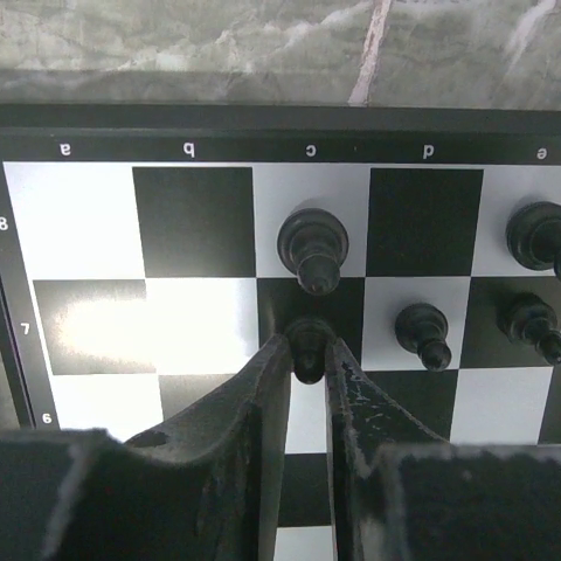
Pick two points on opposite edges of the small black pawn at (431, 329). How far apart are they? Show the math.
Real span ≈ 1.5 cm
Endpoints: (412, 352), (444, 315)
Span in the image = √((444 − 412)² + (352 − 315)²) = 49 px
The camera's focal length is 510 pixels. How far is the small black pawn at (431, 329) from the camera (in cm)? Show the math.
Depth = focal length × real span / span in the image = 510 × 1.5 / 49 = 15.6 cm
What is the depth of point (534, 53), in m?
0.144
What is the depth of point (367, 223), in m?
0.142
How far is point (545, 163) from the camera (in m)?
0.139
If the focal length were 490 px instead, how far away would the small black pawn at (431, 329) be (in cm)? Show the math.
Depth = focal length × real span / span in the image = 490 × 1.5 / 49 = 15.0 cm
